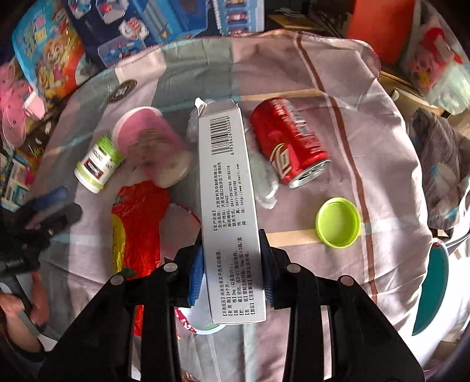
- the box @ (231, 239) real width: 30 millimetres
- the red can @ (288, 141) distance to camera: 161 millimetres
- measured distance the red can @ (288, 141) to the box @ (231, 239): 113 millimetres
- the green lid @ (338, 218) distance from viewpoint: 172 millimetres
- the box @ (231, 239) depth (from camera): 92 millimetres
